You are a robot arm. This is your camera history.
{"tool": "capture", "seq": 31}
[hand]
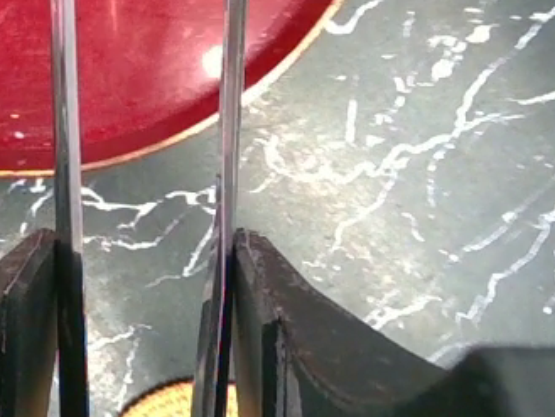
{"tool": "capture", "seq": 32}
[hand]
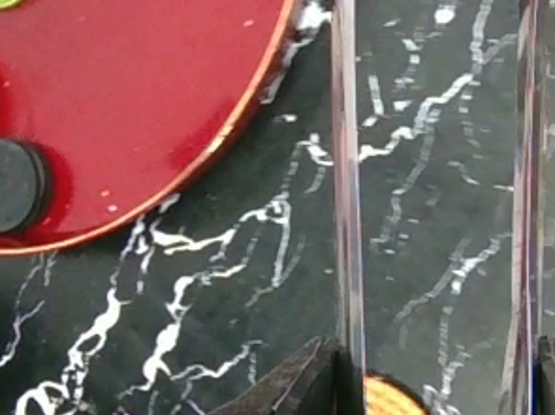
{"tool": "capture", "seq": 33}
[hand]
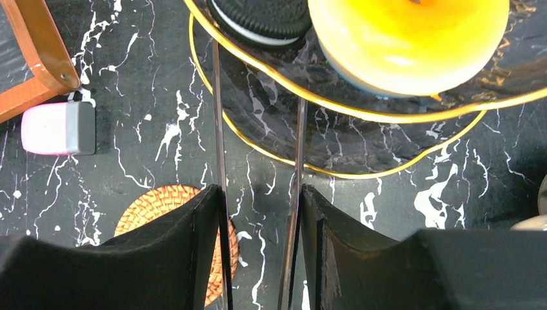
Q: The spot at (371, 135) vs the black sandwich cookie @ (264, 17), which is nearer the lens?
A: the black sandwich cookie @ (264, 17)
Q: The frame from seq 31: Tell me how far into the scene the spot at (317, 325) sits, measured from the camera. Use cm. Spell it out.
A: nine centimetres
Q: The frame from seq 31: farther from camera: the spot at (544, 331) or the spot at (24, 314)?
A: the spot at (544, 331)
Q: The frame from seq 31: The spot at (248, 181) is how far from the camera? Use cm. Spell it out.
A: thirty-one centimetres
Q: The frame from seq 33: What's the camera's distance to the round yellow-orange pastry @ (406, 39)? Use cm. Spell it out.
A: nine centimetres
